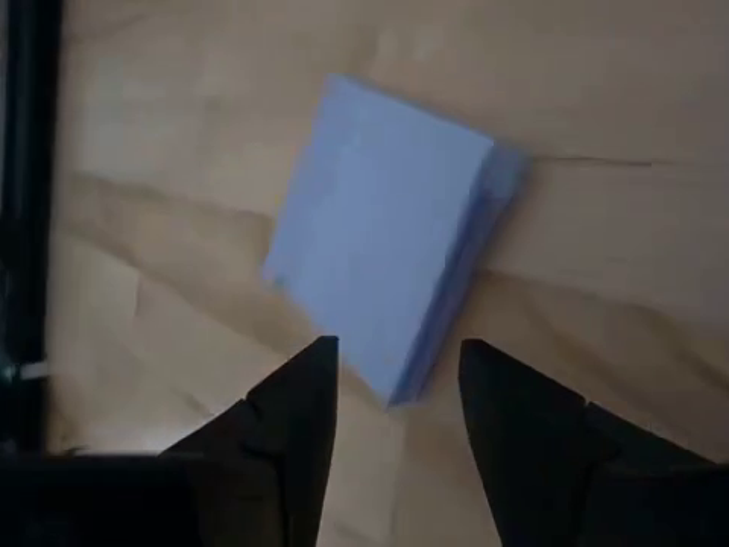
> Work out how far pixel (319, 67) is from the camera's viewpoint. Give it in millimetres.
169 millimetres
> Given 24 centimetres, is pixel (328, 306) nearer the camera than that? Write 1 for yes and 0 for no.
1
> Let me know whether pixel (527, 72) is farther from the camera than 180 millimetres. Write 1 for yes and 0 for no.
0
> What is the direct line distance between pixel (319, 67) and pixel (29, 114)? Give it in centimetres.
32.0 centimetres
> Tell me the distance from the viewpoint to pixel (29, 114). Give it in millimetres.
373 millimetres
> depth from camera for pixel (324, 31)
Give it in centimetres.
16.8 centimetres
